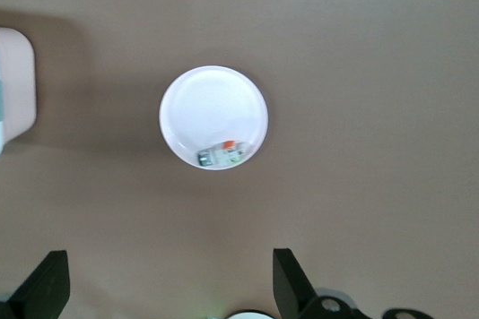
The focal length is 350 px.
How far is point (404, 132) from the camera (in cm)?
56.4
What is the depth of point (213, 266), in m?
0.701
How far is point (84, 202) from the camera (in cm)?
71.3
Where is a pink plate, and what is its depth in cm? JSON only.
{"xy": [214, 105], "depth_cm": 60.2}
